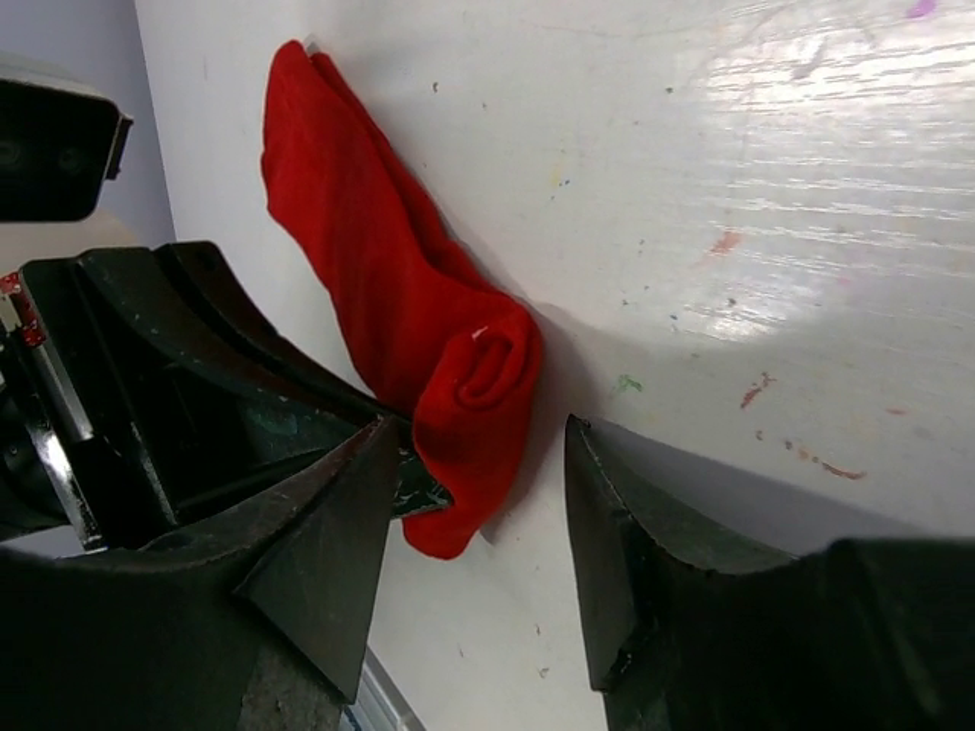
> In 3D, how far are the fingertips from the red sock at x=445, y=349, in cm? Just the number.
2.6
